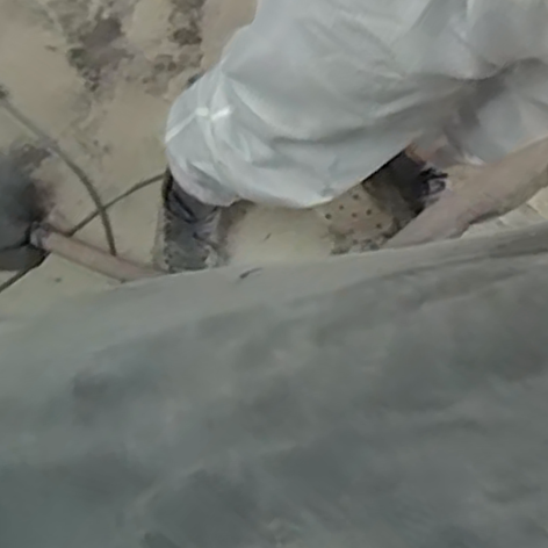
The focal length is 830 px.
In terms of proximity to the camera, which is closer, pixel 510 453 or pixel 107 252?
pixel 510 453

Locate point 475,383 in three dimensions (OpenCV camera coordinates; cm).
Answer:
(7.1, 3.9, 30.0)

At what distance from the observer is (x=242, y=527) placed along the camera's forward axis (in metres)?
0.263

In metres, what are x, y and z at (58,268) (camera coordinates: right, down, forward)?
(-0.345, -0.008, 1.306)

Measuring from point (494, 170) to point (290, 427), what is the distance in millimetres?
447

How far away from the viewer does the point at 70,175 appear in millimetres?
1317

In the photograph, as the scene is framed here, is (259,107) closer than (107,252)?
Yes

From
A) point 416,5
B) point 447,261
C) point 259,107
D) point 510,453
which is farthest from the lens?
point 259,107

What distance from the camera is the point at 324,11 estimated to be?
1.918 feet

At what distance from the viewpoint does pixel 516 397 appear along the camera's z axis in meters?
0.291

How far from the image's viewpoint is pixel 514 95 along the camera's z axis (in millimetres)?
759

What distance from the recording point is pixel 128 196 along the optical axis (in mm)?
1347

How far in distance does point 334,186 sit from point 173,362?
504 millimetres

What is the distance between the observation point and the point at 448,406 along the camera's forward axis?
11.49 inches

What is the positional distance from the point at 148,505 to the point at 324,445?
63 mm

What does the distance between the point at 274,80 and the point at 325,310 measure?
394 mm

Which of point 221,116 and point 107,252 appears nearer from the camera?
point 221,116

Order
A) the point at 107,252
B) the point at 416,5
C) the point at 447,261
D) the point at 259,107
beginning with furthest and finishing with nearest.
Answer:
the point at 107,252 → the point at 259,107 → the point at 416,5 → the point at 447,261

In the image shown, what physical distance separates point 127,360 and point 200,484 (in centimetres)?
7.9

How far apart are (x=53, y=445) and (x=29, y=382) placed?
0.156 feet

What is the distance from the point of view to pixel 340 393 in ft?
0.996

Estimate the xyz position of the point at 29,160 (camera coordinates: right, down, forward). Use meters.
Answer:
(-0.393, -0.182, 1.310)

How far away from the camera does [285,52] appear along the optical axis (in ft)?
2.197
